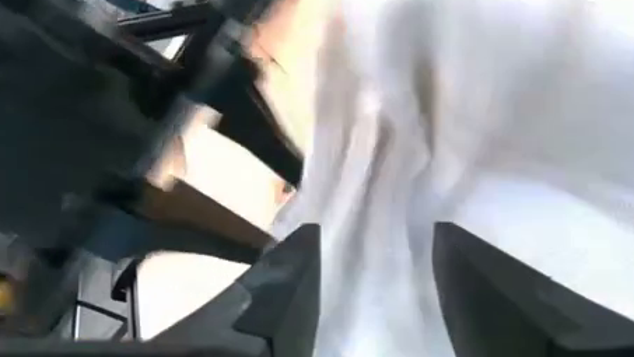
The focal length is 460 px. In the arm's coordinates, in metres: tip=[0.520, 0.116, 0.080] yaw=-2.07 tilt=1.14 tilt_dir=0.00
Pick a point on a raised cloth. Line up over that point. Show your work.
Raised cloth: at (382, 122)
Spot straight below the gripper: (535, 302)
Gap right in the image ≈ -0.057 m
Gap up in the image ≈ 0.104 m
Image right, in the arm's axes = (cos(yaw), sin(yaw)) = (cos(-2.07), sin(-2.07)) = (-0.479, -0.878)
Image up, in the arm's axes = (-sin(yaw), cos(yaw)) = (0.878, -0.479)
Move = gap right × image right + gap up × image up = -0.057 × (-0.479, -0.878) + 0.104 × (0.878, -0.479) = (0.119, 0.000) m
Goal = tip + move = (0.520, 0.116) + (0.119, 0.000) = (0.639, 0.116) m
Distance to move = √(0.119² + 0.000²) = 0.119 m
Lined up before moving (within 0.02 m)? 0.119 ≥ 0.02, so no
